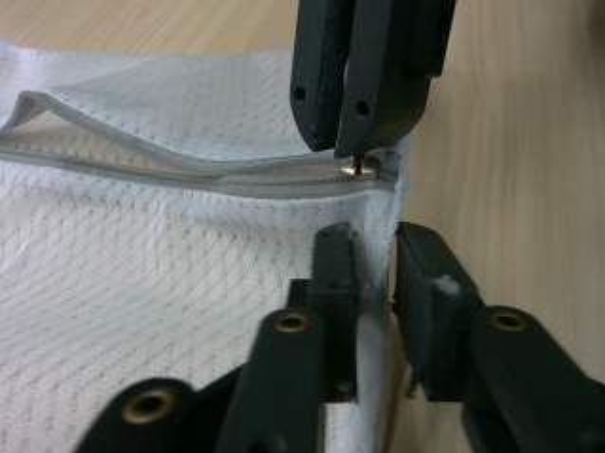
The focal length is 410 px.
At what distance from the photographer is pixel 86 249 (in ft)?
0.505

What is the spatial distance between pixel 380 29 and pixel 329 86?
0.057ft

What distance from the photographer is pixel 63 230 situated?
0.164m

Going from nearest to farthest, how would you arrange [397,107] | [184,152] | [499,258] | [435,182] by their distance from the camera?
[397,107], [499,258], [435,182], [184,152]

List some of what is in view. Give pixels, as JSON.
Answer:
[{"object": "mesh bag", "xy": [128, 285]}]

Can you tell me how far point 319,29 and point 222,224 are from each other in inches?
2.86

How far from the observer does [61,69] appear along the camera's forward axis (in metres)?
0.233

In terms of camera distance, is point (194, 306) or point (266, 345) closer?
point (266, 345)

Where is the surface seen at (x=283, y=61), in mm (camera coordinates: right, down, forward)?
(-8, -78, 195)

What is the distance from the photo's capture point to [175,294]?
12.8 centimetres

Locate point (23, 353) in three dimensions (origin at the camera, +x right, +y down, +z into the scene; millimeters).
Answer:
(-86, 39, 135)

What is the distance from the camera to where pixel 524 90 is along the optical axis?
155mm

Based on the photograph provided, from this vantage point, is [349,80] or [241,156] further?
[241,156]

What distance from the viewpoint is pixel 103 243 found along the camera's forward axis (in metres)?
0.154

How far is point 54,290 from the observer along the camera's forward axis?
15.0 cm

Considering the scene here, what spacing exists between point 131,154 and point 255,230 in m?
0.081

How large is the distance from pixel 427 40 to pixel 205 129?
11.8cm

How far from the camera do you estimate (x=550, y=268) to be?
11.3 cm
